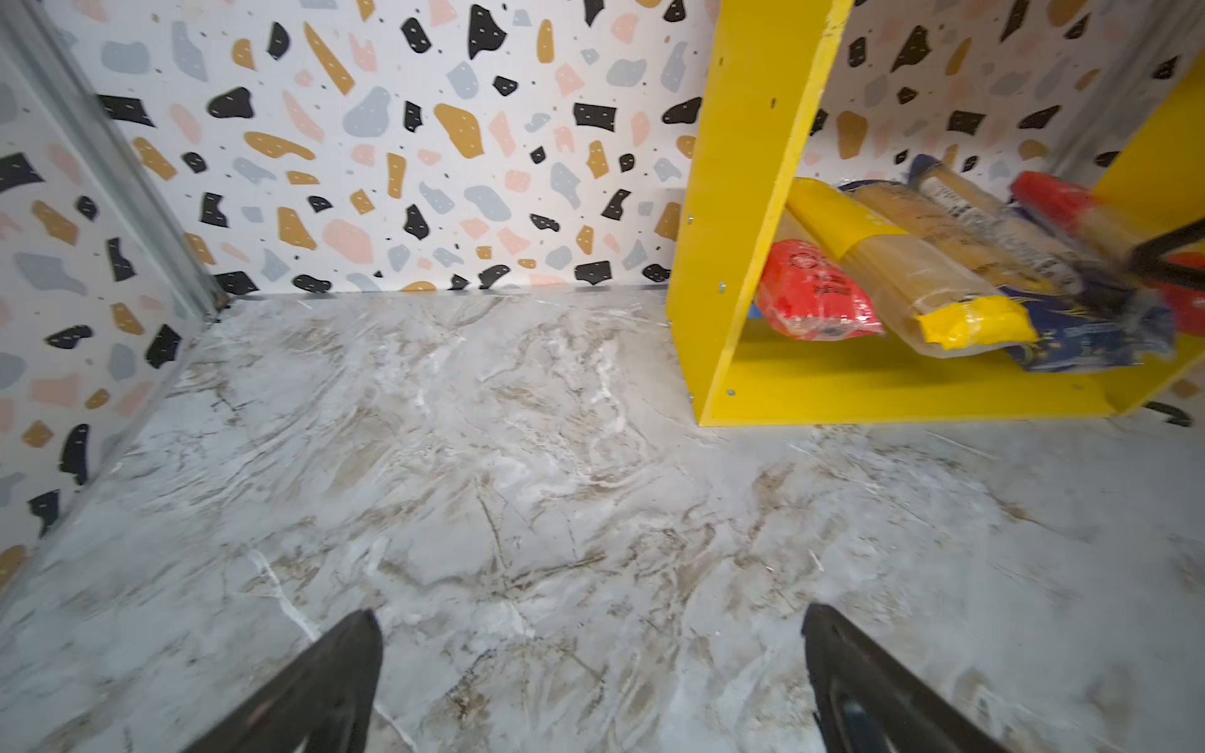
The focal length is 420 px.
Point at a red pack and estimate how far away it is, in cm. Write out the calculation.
Pixel: (813, 304)
Edge pixels: (767, 260), (848, 338)
Apparent size = sqrt((848 - 767)**2 + (338 - 260)**2) = 112 px
Real size ~ 7.9 cm
Distance from the camera = focal length * real size / apparent size = 420 * 7.9 / 112 = 29.6 cm
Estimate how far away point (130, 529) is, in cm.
34.9
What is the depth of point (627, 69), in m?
0.480
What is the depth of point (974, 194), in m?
0.438
